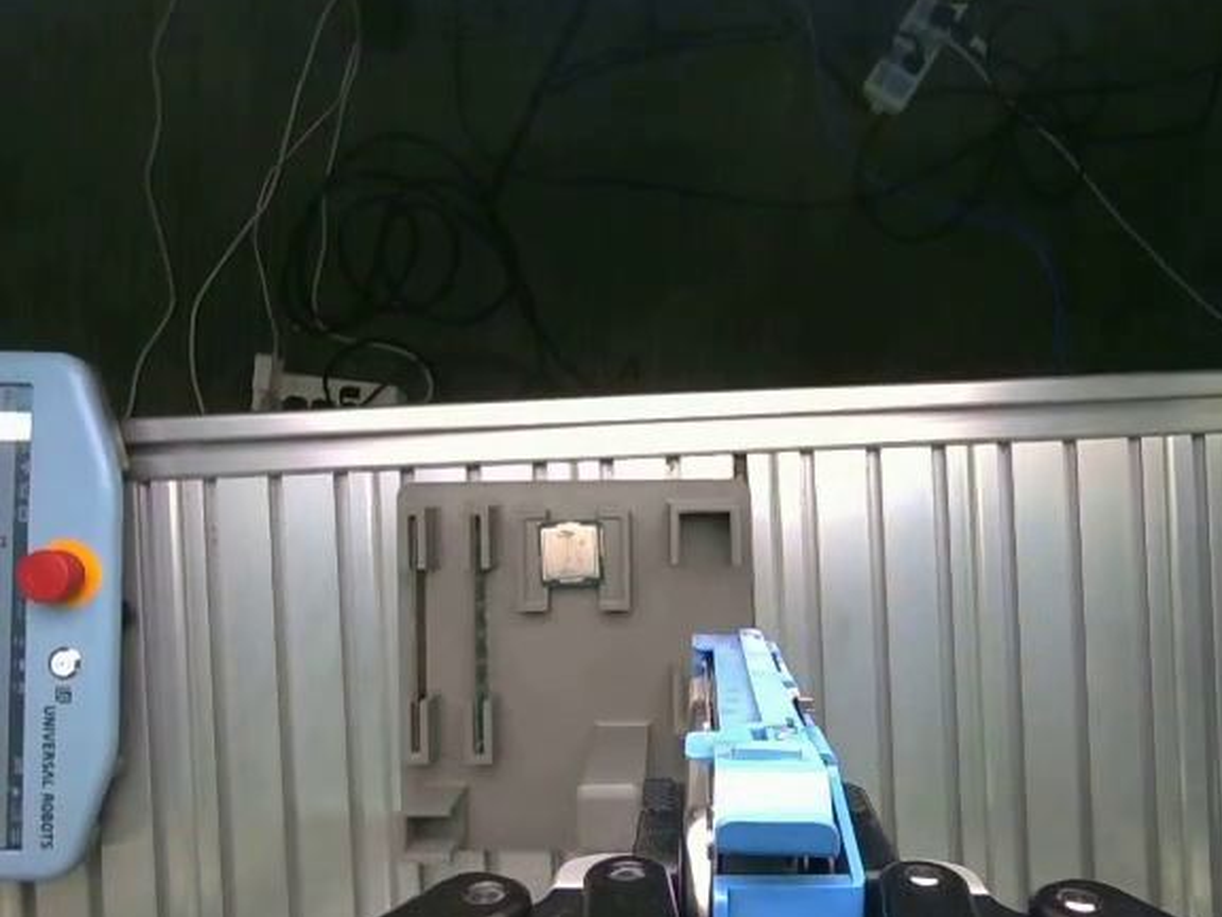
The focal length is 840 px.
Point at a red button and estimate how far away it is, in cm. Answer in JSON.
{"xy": [49, 572], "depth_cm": 44.5}
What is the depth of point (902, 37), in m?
1.330
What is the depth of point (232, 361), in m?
1.329
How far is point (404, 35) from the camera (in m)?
1.325
